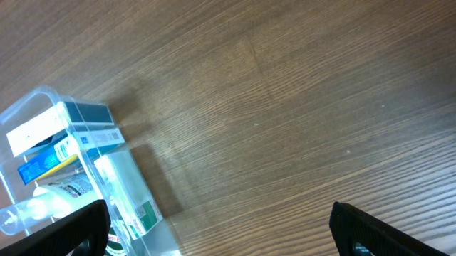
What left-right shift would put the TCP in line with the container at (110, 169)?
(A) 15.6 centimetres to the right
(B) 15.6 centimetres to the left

(B) 15.6 centimetres to the left

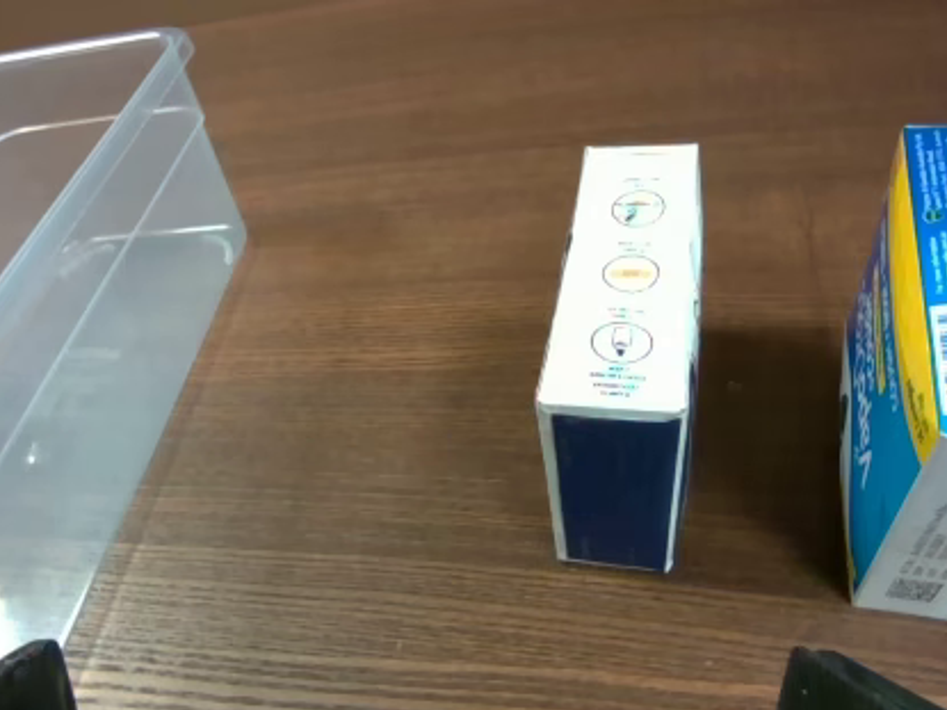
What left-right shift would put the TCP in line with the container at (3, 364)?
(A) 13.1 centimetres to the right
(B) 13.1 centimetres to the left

(B) 13.1 centimetres to the left

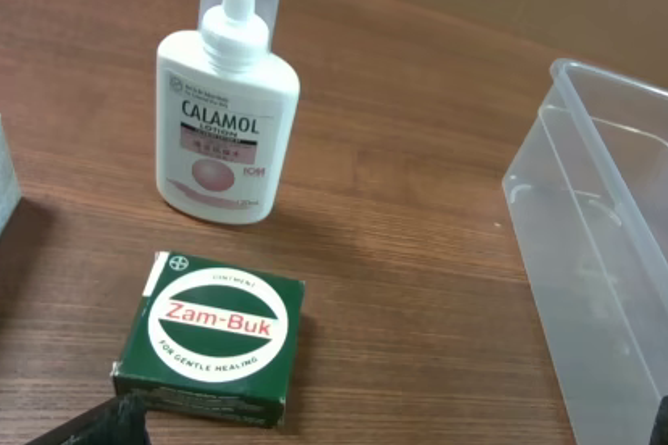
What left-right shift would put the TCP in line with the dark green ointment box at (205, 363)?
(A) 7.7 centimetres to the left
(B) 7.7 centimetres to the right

(A) 7.7 centimetres to the left

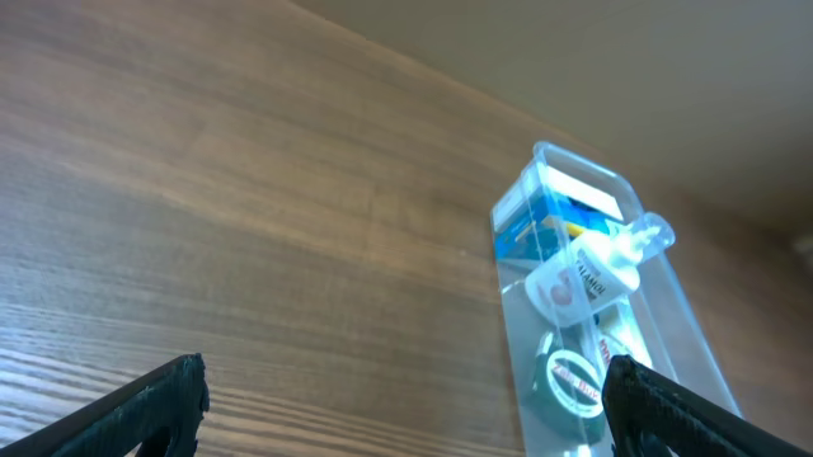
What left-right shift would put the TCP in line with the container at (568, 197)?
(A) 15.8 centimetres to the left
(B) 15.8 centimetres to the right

(B) 15.8 centimetres to the right

